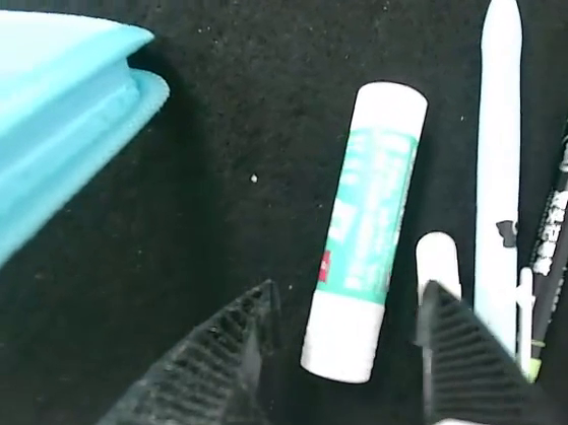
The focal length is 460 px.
Query: What's the range from the camera to the white pen at [498, 172]? Tell me briefly.
Result: I'd estimate 13.6 centimetres.
Query: I'm about to grab the glue stick at [365, 233]. How wide is it? Tell me briefly.
Result: Something like 2.1 centimetres.
Query: what length is the glue stick at [365, 233]
Tell me briefly.
Result: Around 8.8 centimetres long.
Query: How far off is the tabletop at [255, 101] from whoever took this picture? Tell me briefly.
Result: About 15.5 centimetres from the camera.
